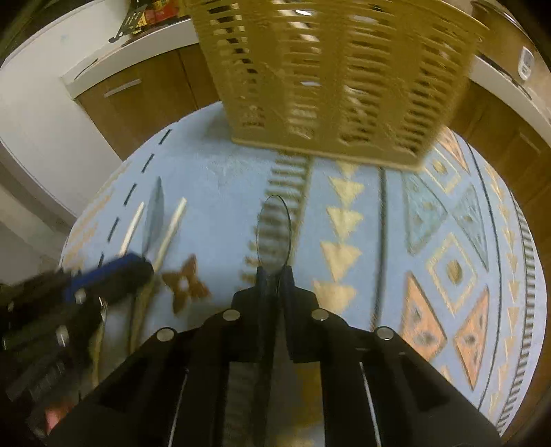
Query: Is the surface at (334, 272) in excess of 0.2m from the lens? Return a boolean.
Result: false
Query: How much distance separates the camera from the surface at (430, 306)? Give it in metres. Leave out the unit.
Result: 0.106
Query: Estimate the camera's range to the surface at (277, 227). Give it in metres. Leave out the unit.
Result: 0.145
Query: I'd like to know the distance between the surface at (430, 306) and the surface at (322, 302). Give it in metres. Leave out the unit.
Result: 0.077
